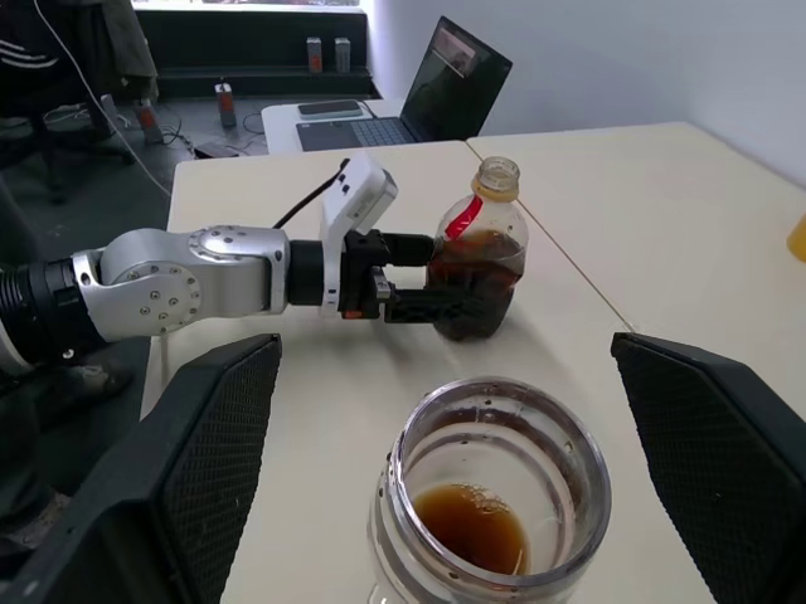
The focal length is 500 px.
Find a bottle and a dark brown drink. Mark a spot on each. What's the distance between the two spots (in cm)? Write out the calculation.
Bottle: pixel (482, 233), depth ≈ 34.8 cm
Dark brown drink: pixel (480, 264), depth ≈ 35.8 cm
Offset in the image plane ≈ 2.1 cm
Depth offset = 35.8 - 34.8 = 1.0 cm
Distance = sqrt(offset in the image plane^2 + depth offset^2) = sqrt(2.1^2 + 1.0^2) = 2.3 cm
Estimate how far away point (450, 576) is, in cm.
13.2
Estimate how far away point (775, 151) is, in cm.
69.3
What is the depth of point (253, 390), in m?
0.086
